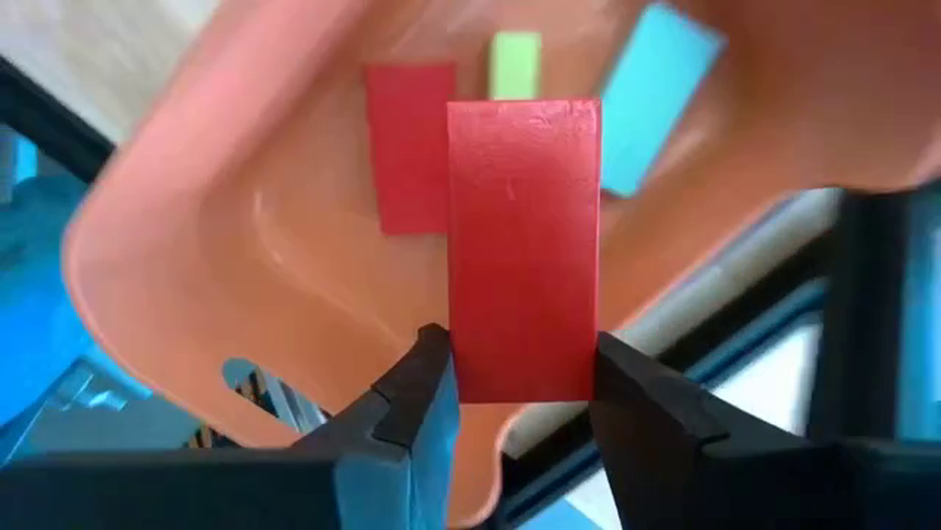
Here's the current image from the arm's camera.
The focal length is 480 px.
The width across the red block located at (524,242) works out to 29 millimeters.
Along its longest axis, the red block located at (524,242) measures 58 millimeters.
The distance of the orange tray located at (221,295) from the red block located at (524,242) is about 125 millimeters.
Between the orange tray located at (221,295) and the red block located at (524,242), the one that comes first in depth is the red block.
